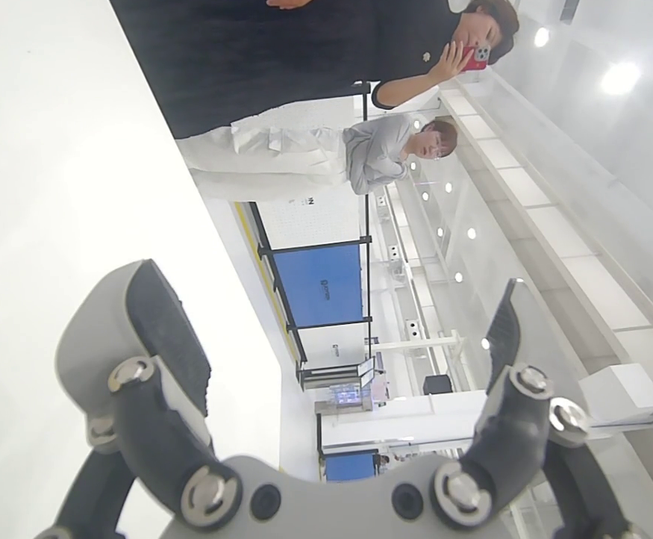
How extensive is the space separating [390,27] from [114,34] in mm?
943

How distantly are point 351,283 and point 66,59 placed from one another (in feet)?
9.78

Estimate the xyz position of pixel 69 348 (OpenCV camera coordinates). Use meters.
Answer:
(-0.058, 0.018, 0.078)

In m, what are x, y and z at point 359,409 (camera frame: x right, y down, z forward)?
(0.388, 1.650, 4.178)

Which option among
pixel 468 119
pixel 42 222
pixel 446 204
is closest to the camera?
pixel 42 222

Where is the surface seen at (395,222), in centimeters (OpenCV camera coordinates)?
(124.7, -84.9, 625.0)

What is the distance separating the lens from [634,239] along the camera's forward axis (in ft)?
8.39

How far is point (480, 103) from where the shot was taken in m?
4.31

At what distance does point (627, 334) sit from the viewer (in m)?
2.48

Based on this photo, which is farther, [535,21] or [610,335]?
[535,21]

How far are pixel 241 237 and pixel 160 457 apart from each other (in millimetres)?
2859

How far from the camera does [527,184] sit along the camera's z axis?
360.6 cm

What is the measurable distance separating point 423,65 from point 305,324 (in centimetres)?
289.3

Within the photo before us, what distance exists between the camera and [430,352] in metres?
5.11

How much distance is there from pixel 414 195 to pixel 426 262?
1523 mm

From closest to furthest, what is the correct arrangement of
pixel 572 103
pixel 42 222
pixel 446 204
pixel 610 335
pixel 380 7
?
1. pixel 42 222
2. pixel 380 7
3. pixel 610 335
4. pixel 572 103
5. pixel 446 204

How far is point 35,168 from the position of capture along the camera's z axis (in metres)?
0.25

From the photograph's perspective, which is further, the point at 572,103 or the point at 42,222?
the point at 572,103

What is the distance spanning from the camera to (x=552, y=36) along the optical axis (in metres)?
3.06

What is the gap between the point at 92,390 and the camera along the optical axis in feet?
0.25

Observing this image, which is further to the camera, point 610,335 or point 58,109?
point 610,335

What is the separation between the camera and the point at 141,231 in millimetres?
397

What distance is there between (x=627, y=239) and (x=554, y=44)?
1.90m
